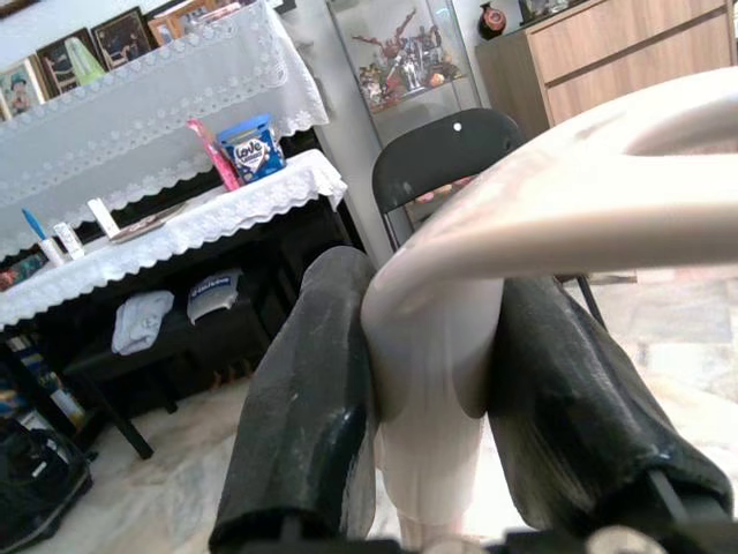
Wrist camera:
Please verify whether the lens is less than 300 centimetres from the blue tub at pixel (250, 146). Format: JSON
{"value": true}

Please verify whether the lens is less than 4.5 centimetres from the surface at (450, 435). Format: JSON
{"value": false}

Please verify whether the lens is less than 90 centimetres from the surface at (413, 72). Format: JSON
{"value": false}

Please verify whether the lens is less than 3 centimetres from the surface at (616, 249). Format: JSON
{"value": false}

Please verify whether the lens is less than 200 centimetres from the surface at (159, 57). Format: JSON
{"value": true}

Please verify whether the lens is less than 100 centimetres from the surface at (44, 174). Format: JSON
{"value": false}

